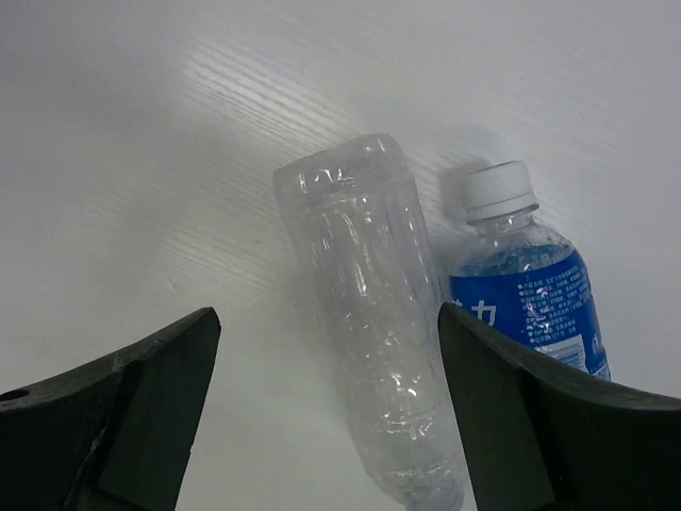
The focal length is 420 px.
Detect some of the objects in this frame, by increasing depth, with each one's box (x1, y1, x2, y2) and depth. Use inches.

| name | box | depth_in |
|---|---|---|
| blue labeled water bottle | [449, 161, 611, 380] | 6.8 |
| clear plastic bottle | [273, 134, 466, 511] | 8.8 |

